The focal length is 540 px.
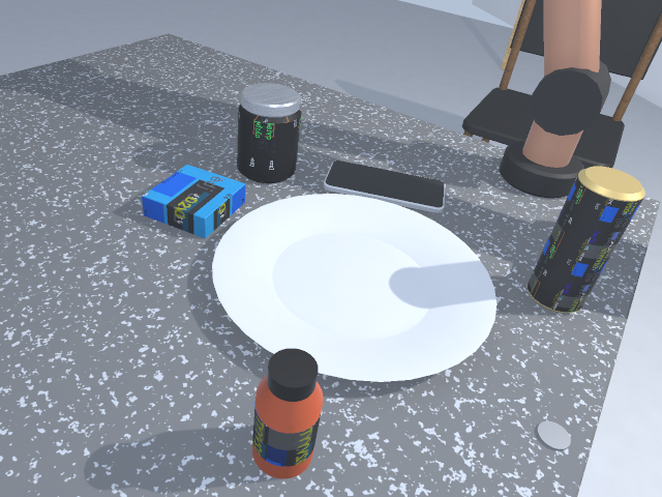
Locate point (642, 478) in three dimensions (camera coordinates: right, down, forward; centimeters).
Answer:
(72.1, 53.4, 128.8)

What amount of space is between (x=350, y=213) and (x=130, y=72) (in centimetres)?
51.8

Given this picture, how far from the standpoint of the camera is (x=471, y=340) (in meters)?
0.458

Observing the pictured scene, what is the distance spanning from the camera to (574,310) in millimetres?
522

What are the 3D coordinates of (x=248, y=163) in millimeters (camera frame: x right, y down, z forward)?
(-98, -101, 631)

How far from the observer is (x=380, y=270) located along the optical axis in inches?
21.11

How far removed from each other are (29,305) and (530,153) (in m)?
0.600

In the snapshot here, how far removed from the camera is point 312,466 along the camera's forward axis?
14.34 inches

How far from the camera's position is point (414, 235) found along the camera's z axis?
0.580 metres

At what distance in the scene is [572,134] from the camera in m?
0.652

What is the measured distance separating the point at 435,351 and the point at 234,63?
0.719 meters

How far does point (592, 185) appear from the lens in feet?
1.493

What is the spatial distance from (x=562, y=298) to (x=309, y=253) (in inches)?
9.53

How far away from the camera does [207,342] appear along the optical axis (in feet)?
1.438

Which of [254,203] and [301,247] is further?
[254,203]

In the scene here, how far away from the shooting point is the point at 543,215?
0.669 meters

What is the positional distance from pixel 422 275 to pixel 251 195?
22.2 cm

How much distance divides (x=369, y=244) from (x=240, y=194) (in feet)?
0.503

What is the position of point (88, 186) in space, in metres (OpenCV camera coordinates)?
(-0.276, -0.070, 0.596)
